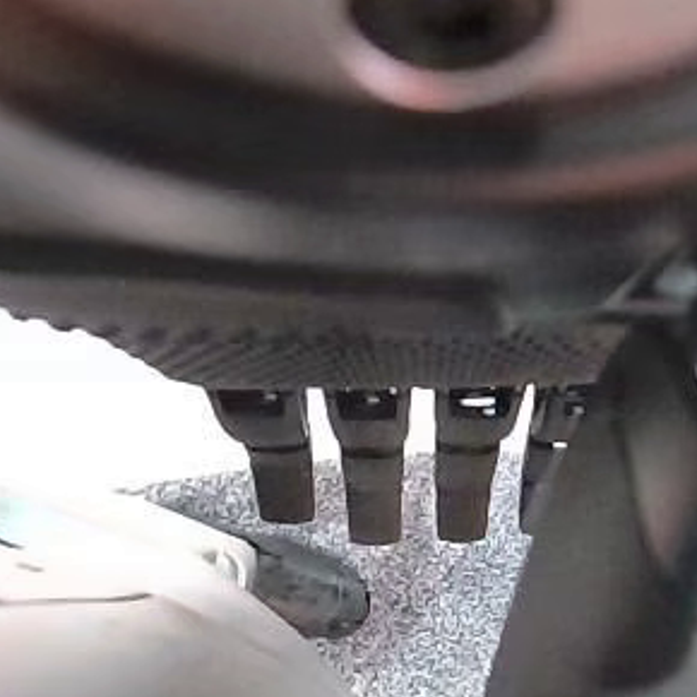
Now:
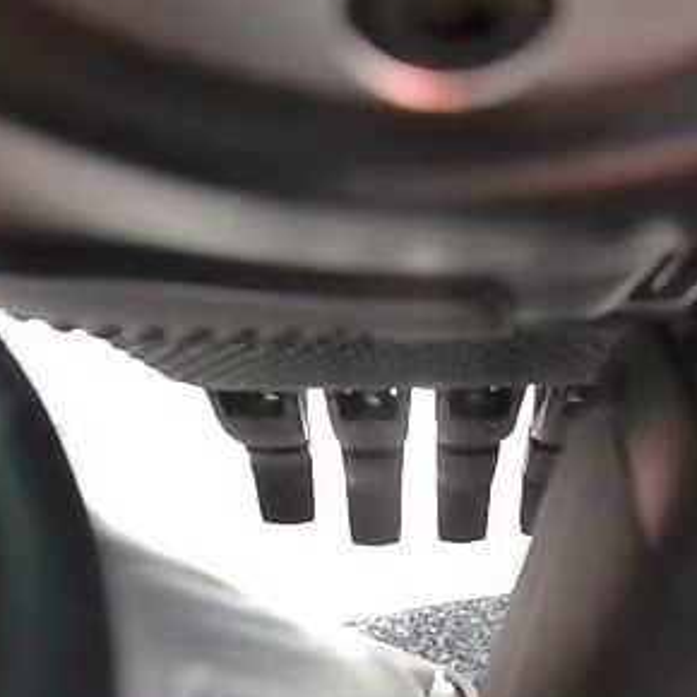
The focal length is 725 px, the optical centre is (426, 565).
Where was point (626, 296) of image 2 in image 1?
on the gripper
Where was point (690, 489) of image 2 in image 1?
on the gripper
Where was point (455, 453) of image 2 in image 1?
on the gripper
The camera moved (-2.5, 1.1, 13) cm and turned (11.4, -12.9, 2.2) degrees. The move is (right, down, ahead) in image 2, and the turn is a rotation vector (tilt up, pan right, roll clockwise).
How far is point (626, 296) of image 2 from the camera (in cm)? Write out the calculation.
Match in image 1: it moves with the camera, so can't triangulate
Depth ≈ 6.2 cm
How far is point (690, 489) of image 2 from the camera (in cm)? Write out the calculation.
Match in image 1: it moves with the camera, so can't triangulate
Depth ≈ 5.9 cm
